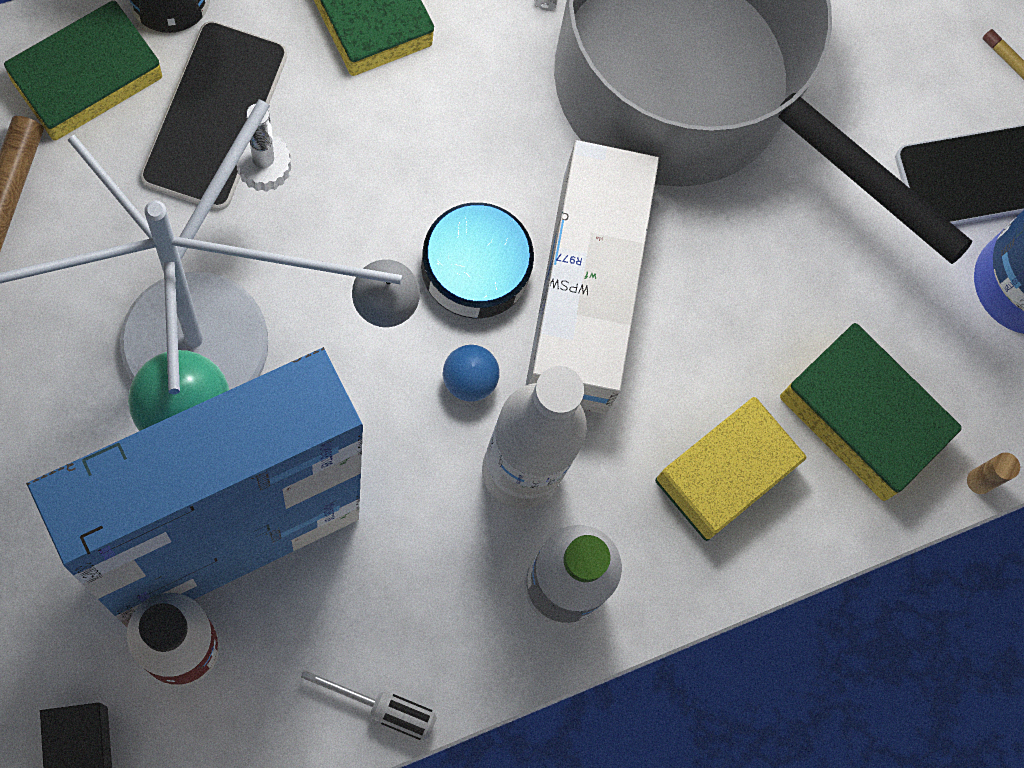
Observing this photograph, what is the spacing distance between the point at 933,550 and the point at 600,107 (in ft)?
3.439

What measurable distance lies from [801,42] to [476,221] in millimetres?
300

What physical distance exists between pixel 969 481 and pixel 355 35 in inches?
23.21

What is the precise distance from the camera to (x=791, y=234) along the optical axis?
51.60 inches

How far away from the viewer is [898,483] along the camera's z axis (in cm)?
122.3

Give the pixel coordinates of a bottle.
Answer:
(573,575)

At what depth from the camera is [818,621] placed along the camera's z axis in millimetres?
2038

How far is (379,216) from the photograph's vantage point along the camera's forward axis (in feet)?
4.201

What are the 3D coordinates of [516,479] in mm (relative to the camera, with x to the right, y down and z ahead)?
(3, 67, 1143)

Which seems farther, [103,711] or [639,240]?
[639,240]

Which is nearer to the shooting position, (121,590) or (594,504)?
(121,590)

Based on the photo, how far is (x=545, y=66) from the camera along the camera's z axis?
132.9cm

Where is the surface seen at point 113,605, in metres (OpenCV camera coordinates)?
(-0.259, 0.144, 1.066)

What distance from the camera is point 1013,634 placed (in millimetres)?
2058

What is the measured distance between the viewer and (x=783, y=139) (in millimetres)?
1332

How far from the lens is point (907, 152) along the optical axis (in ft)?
4.366

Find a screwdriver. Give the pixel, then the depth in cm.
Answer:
(387, 709), 115.9 cm

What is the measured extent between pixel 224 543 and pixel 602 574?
0.816 feet

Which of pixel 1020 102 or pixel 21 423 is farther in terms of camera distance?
pixel 1020 102
